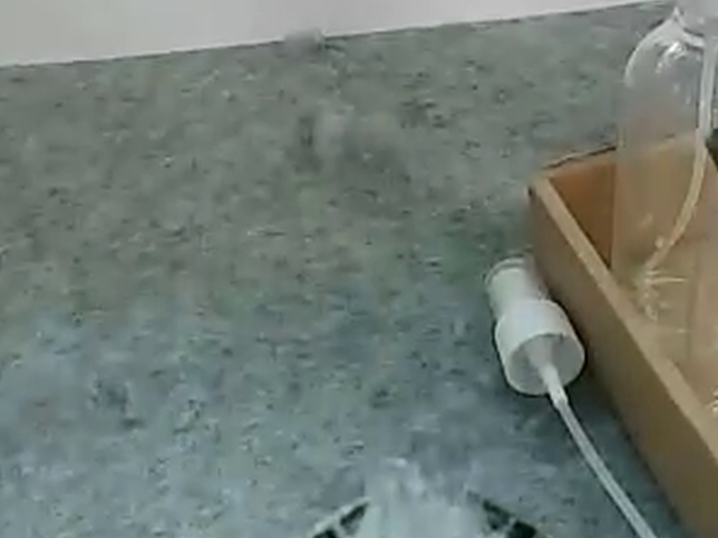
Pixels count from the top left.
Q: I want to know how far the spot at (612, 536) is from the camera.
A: I'd estimate 27.1 centimeters.
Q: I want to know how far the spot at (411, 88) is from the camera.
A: I'd estimate 43.4 centimeters.
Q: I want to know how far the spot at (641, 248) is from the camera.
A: I'd estimate 30.9 centimeters.
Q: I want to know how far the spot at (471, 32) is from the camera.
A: I'd estimate 46.0 centimeters.
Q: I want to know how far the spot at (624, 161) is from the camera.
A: I'd estimate 28.6 centimeters.
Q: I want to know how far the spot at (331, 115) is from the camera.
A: I'd estimate 42.5 centimeters.
